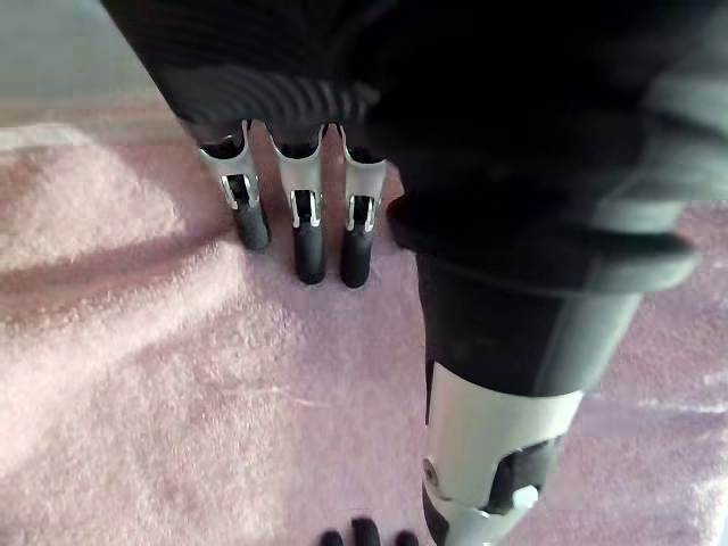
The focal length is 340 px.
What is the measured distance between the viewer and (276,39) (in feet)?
0.200

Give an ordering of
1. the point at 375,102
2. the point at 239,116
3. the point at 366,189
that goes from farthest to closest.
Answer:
1. the point at 366,189
2. the point at 239,116
3. the point at 375,102

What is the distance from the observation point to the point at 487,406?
68 mm

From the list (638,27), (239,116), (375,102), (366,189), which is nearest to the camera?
(638,27)

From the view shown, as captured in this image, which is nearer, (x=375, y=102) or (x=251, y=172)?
(x=375, y=102)

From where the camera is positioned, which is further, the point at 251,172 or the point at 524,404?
the point at 251,172

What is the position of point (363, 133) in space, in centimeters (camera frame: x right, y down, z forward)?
(-0.2, -3.0, 6.8)

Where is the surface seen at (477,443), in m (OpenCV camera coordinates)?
(0.022, 0.034, 0.073)

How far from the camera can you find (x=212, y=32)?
2.47 inches

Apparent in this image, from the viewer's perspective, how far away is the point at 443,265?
60 mm

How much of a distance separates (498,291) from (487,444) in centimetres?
3.5

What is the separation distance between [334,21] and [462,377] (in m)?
0.068

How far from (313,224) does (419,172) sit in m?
0.077

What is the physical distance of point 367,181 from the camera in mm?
118

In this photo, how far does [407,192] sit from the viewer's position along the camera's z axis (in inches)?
2.75

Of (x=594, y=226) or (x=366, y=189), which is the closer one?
(x=594, y=226)

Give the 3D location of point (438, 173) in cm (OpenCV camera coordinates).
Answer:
(1.1, -1.9, 5.8)

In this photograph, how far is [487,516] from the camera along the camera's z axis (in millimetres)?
77

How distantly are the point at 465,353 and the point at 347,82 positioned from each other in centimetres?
5.5

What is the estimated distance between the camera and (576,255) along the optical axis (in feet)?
0.167

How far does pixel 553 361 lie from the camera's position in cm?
6.0

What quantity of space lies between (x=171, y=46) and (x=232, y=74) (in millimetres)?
12
